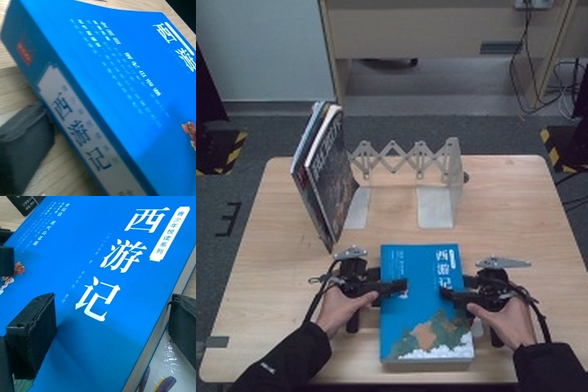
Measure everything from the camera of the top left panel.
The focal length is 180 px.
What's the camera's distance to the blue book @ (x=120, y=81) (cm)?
7.5 centimeters
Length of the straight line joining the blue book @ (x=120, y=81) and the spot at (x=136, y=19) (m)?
0.089 meters
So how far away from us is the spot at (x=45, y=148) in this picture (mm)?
80 millimeters
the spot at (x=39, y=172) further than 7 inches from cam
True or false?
False
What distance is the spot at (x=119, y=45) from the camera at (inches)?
3.6 inches
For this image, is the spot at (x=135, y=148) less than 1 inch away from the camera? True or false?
False
